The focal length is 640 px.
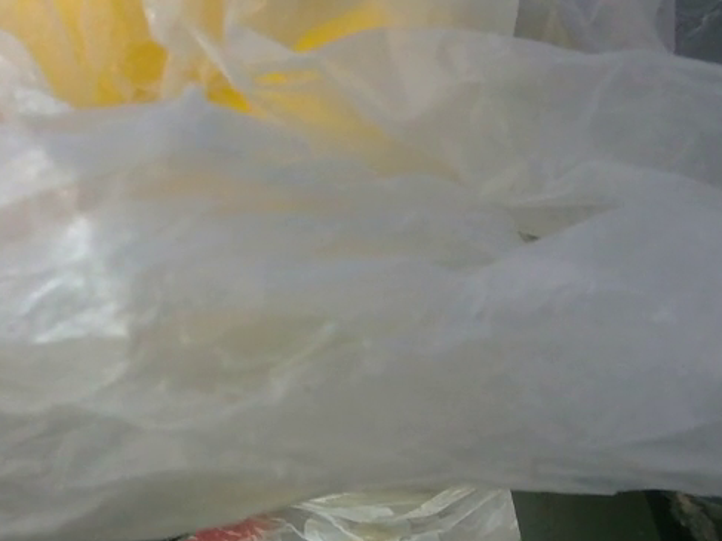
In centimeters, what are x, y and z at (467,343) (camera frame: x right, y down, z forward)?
(1.3, 0.9, 7.8)

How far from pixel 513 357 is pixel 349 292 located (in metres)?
0.02

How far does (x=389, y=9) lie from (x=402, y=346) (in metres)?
0.08

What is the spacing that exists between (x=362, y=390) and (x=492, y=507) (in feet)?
0.34

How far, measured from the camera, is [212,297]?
0.257ft

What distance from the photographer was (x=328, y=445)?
0.08m

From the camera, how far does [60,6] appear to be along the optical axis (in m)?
0.14

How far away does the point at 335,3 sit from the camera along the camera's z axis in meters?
0.13

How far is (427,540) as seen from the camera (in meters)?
0.17

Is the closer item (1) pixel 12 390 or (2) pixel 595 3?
(1) pixel 12 390

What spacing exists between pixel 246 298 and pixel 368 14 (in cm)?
7.9

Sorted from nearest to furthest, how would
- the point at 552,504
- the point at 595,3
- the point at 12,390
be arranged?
the point at 12,390, the point at 552,504, the point at 595,3

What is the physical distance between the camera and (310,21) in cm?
13.2

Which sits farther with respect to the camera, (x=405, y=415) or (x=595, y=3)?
(x=595, y=3)

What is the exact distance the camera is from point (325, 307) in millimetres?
79

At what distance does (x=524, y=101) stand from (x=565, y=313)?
52mm

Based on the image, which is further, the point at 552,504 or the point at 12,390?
the point at 552,504

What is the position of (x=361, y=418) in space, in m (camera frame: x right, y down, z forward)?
(0.000, 0.018, 0.079)

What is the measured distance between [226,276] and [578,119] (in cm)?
7.2

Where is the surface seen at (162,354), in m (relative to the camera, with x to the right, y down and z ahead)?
(-0.025, 0.011, 0.079)

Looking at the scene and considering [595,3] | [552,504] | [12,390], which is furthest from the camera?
[595,3]

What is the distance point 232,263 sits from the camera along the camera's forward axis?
0.08 m

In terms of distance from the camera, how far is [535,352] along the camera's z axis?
78 mm
